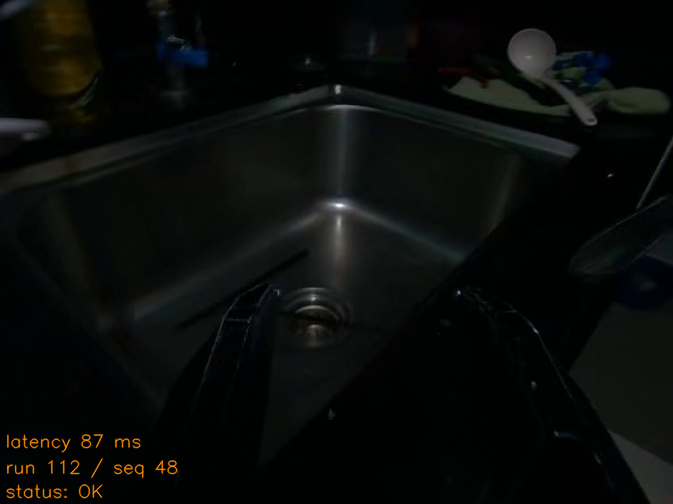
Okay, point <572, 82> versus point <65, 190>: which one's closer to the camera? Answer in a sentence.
Of point <572, 82> and point <65, 190>, the shallower in depth is point <65, 190>.
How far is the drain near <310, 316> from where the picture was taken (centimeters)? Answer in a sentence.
Along the camera's viewing axis, the drain near <310, 316> is 56.6 cm out.
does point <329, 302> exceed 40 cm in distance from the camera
yes
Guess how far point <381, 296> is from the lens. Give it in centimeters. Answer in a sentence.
The z-distance from the camera to point <381, 296> is 60.3 cm.
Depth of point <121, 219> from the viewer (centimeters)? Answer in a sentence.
The depth at point <121, 219> is 47.1 cm.
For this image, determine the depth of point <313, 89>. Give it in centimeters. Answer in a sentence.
Point <313, 89> is at a depth of 65.9 cm.
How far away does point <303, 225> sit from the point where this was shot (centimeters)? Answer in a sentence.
The depth of point <303, 225> is 69.0 cm.
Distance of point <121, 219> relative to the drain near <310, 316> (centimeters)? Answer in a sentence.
Measured point to point, the drain near <310, 316> and point <121, 219> are 25.3 cm apart.
